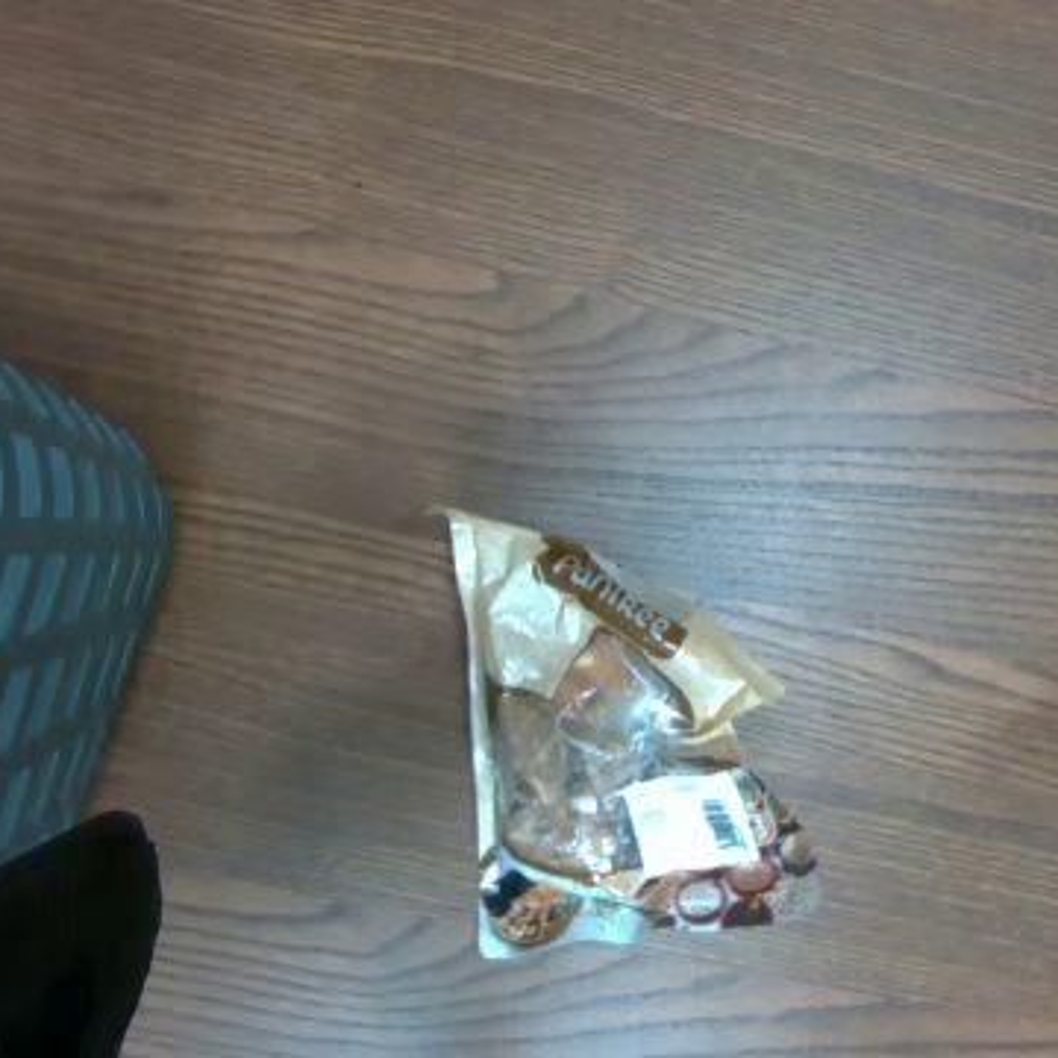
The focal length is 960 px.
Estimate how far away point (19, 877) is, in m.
0.078
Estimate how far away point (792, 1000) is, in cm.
43.5
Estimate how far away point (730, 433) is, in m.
0.435
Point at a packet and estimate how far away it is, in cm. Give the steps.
Pixel: (639, 839)
Edges: (620, 569), (649, 929)
Size in pixels = sqrt((649 - 620)^2 + (929 - 569)^2) = 361 px
Physical size: about 15.6 cm
Distance = focal length * physical size / size in pixels = 960 * 15.6 / 361 = 41.5 cm
